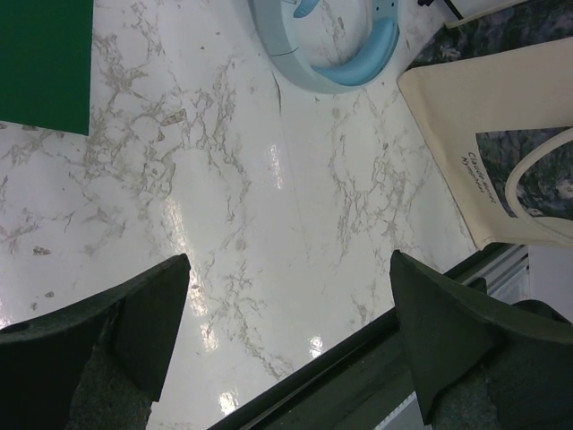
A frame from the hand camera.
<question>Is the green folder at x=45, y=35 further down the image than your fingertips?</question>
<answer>no</answer>
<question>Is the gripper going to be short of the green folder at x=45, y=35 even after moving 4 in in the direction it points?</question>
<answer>yes</answer>
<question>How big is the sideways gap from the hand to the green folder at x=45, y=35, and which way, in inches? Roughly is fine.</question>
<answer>left: 7</answer>
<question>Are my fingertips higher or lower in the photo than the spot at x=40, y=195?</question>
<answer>lower</answer>
